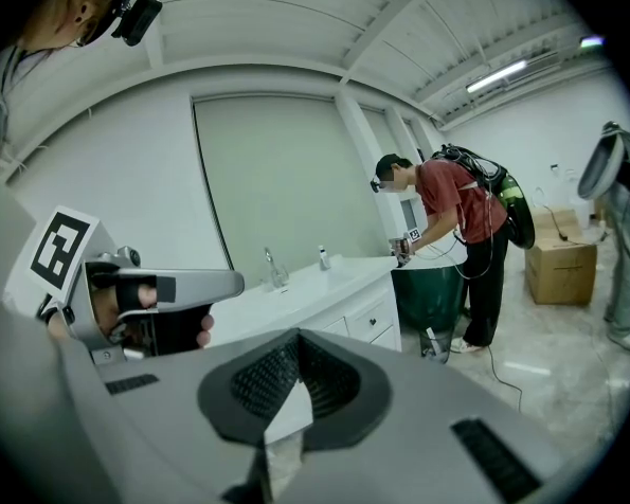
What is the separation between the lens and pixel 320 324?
0.58 metres

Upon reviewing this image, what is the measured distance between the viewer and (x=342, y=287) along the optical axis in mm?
592

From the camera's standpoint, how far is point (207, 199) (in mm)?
888

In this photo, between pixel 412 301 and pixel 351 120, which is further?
pixel 351 120

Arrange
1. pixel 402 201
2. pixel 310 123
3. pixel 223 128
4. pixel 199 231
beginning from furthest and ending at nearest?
1. pixel 402 201
2. pixel 310 123
3. pixel 223 128
4. pixel 199 231

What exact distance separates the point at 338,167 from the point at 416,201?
1468 millimetres

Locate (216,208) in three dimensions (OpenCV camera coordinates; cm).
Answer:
(-67.9, -30.9, 97.8)

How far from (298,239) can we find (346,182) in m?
0.78

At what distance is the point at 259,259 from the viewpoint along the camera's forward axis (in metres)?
1.09

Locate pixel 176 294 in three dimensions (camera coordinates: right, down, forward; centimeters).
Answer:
(-10.8, 3.3, 9.8)

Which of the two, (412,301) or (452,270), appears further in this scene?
(412,301)

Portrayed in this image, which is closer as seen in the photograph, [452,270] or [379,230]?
[452,270]

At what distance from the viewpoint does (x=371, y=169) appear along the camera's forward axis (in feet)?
5.14

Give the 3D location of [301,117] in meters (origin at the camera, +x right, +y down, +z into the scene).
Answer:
(-0.121, -1.349, 1.321)

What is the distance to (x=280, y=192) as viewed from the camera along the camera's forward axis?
1185mm

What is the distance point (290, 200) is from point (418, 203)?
198.7 cm

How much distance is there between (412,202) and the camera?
85.88 inches

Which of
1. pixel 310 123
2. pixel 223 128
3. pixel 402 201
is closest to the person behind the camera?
pixel 223 128

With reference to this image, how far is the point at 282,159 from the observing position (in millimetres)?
1210

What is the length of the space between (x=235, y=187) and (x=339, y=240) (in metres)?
0.94

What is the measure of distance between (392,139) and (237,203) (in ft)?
7.71

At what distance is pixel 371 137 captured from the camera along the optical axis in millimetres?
1508

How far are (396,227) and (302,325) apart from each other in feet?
4.75
